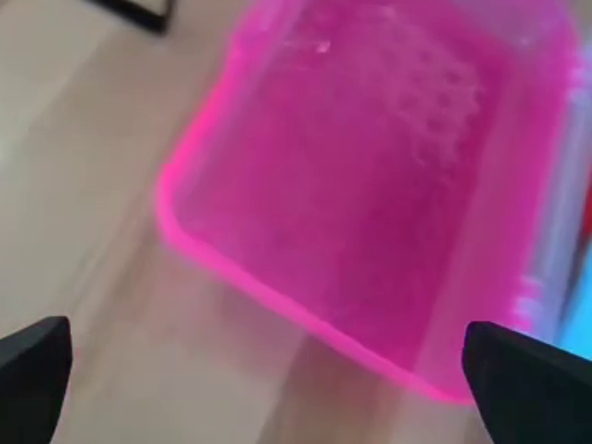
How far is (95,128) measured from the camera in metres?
0.212

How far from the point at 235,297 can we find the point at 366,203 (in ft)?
0.235

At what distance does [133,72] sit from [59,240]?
0.083 m

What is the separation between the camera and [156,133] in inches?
8.62

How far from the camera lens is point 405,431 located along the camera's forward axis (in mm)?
200

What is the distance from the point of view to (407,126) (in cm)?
25.8

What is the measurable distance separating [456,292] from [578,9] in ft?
0.691

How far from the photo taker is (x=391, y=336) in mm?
211

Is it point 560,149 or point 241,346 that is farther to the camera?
point 560,149

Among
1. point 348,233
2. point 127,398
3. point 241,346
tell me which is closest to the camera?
point 127,398

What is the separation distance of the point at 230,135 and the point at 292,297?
0.246 ft

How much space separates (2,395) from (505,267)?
0.660ft

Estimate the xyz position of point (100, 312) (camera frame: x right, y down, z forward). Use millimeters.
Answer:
(-70, 32, 182)

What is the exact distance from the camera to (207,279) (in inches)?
7.88

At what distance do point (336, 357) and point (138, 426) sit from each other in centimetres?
7.8

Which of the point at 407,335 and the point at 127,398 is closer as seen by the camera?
the point at 127,398

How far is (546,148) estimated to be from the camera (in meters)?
0.250

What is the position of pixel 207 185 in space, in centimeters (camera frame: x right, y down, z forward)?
(-3.6, -1.5, 21.5)

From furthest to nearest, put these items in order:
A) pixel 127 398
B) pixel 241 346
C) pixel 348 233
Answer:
pixel 348 233, pixel 241 346, pixel 127 398

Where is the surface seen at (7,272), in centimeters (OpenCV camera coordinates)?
(-10.3, 1.8, 17.8)

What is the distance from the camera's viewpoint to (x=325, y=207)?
0.741ft

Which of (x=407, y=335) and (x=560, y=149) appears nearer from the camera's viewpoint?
(x=407, y=335)

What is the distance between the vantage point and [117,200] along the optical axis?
0.202 m
